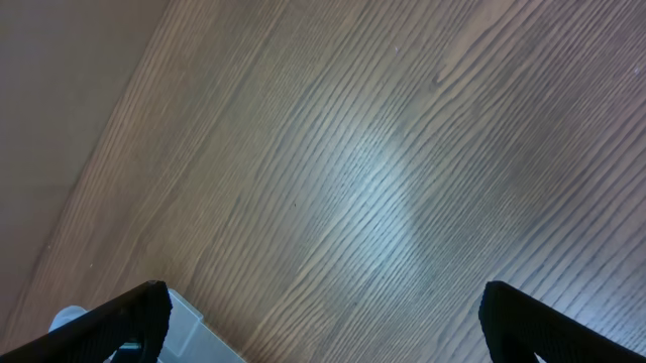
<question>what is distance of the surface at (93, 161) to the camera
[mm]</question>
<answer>Approximately 506 mm.</answer>
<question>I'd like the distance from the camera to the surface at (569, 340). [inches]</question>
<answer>2.4 in, roughly.</answer>
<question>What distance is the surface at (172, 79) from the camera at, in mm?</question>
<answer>Around 456 mm.</answer>
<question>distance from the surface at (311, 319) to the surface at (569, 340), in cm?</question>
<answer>My estimate is 36.3 cm.</answer>
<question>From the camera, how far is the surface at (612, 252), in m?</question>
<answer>It's about 0.297 m away.</answer>
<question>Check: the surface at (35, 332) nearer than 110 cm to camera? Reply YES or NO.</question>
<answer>YES</answer>
